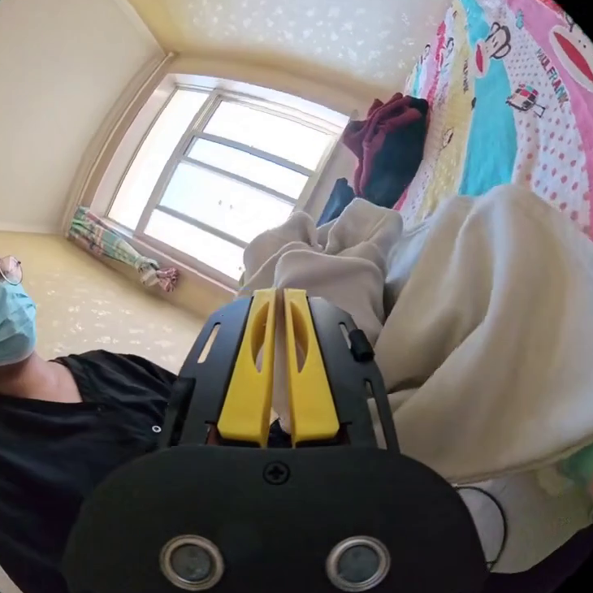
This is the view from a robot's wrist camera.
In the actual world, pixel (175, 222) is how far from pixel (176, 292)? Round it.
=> 0.6 m.
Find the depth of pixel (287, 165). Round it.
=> 1.7 m.
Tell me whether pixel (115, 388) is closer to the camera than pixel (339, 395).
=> Nope.
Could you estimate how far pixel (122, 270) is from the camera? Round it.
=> 1.5 m.
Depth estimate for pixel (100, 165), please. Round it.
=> 1.4 m.
